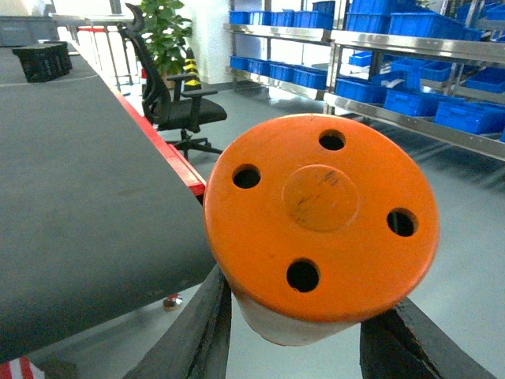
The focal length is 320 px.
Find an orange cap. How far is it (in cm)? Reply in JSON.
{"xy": [319, 217], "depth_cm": 6.2}
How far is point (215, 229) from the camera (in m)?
0.063
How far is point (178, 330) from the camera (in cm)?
7.0
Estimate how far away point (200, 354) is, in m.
0.071
